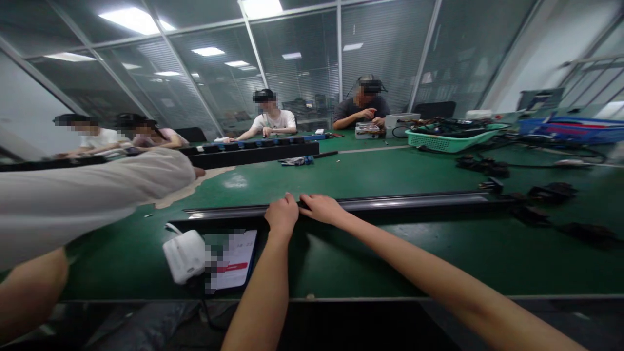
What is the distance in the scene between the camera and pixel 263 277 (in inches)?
9.79

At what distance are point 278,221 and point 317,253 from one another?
133 mm

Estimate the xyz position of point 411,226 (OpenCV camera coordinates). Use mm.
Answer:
(261, 166, 410)

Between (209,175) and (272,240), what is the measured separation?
696mm

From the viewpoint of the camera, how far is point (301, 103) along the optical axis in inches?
147.46

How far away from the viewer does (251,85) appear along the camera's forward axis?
225.87 inches

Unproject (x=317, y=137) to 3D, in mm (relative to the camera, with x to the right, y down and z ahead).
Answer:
(23, -452, 1213)

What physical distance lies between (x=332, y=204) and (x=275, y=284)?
0.679ft

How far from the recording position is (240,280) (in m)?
0.277

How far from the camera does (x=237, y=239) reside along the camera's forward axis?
1.201 ft

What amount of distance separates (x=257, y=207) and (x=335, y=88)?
556.5 cm

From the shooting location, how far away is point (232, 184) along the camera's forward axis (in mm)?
664

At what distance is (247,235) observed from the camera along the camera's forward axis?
0.374 metres

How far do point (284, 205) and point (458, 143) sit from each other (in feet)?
2.872

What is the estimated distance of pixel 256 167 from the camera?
32.88 inches

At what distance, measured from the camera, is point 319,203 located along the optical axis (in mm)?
344

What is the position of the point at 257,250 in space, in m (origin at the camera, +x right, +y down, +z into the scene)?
(-0.128, 0.207, 0.341)
